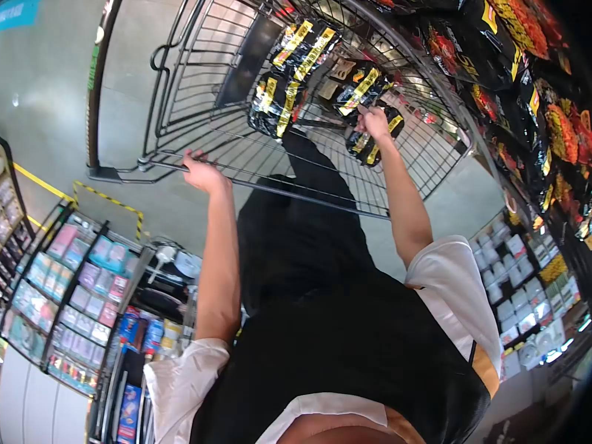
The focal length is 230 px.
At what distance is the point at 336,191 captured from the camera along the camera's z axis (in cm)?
62.3

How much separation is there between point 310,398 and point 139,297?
2421mm

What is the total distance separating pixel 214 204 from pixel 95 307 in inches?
66.44

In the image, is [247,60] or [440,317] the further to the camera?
[247,60]

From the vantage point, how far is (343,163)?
51.03 inches

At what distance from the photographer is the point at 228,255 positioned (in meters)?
0.379

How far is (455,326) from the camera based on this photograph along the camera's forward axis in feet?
0.557

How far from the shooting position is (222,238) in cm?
38.5

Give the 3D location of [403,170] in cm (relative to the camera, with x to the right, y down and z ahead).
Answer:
(22.5, -10.4, 43.0)

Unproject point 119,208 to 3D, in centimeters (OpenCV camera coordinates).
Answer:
(-147.9, -11.3, 150.0)

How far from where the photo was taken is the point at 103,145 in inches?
52.30

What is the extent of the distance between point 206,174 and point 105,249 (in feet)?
6.247

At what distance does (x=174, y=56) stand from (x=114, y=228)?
6.861 feet

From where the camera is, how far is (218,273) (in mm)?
359

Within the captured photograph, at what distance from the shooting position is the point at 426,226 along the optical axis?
1.232 ft

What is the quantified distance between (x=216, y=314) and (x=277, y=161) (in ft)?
4.347

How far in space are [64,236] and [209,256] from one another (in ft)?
6.922

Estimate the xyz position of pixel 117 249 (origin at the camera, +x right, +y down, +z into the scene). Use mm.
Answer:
(-1594, 254, 1588)

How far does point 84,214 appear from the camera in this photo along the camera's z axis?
1.489m

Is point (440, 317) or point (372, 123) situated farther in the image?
point (372, 123)
